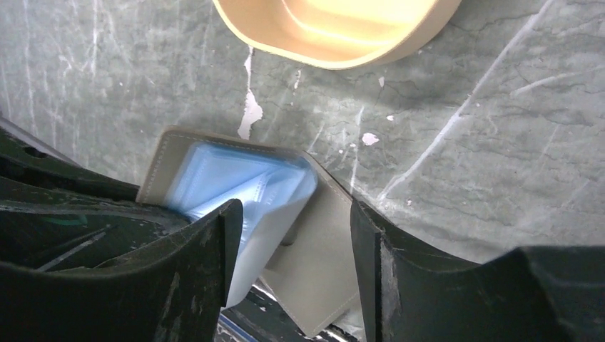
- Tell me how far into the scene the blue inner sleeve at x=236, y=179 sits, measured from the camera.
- 0.159 meters from the camera.
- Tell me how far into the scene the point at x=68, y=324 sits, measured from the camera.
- 0.046 meters from the camera.
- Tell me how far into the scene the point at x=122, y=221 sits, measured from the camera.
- 0.150 meters from the camera.
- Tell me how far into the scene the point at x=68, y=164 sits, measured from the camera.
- 0.156 meters from the camera.
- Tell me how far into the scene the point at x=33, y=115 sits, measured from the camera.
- 0.406 meters from the camera.
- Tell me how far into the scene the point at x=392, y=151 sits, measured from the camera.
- 0.155 meters from the camera.
